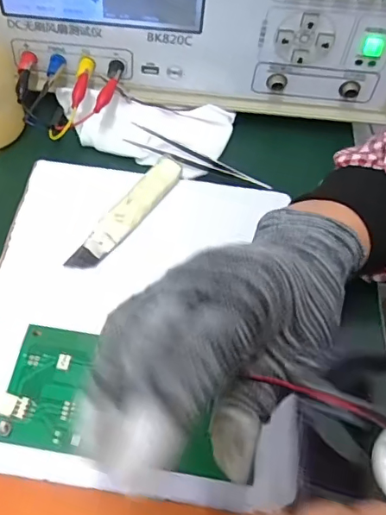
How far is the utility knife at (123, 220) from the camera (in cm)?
35.5
